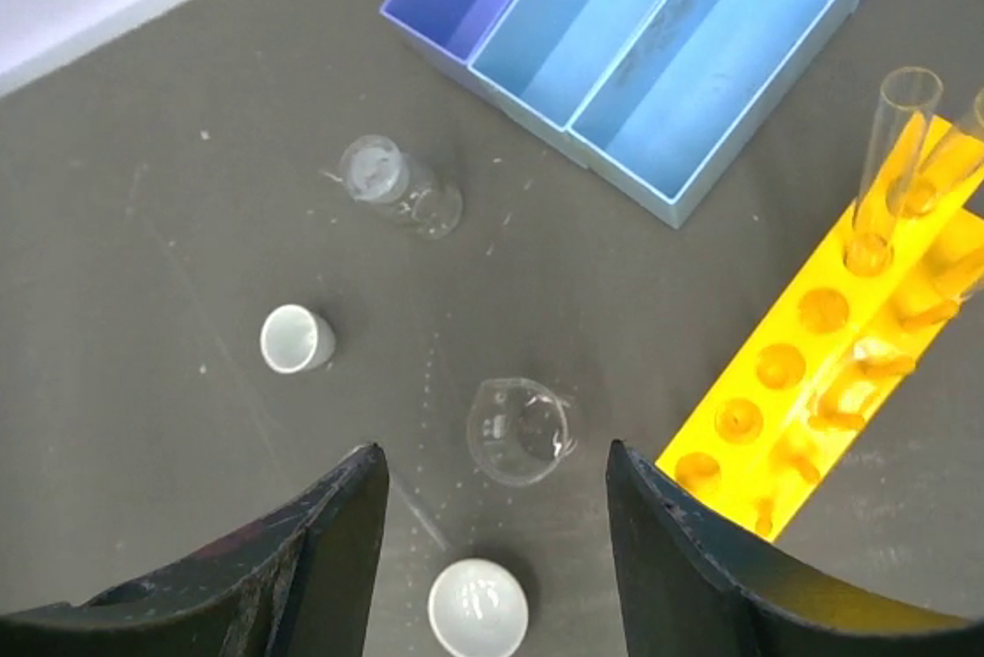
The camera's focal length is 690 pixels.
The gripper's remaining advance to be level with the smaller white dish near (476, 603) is 3 inches.
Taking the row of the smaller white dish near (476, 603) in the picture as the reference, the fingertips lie above it.
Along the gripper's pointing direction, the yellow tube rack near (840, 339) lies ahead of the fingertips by 5 inches.
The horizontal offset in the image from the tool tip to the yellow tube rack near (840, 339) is 6 inches to the right.
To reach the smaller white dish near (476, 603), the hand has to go left.
